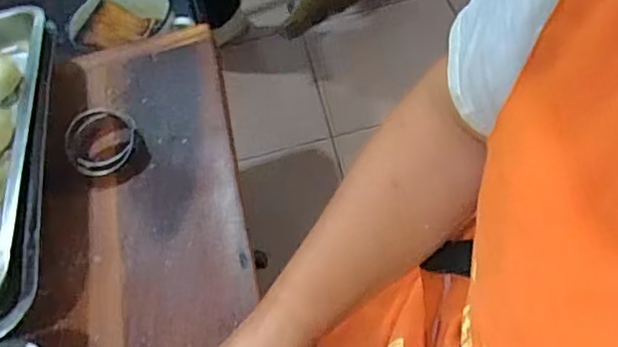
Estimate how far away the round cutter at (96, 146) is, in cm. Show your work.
Opposite edges: (65, 142), (135, 142)
Real size parallel to the image plane ≈ 7.2 cm
Apparent size = 135 - 65 = 70 px
Focal length ≈ 600 px
Depth = focal length × real size / apparent size = 600 × 7.2 / 70 = 61.7 cm
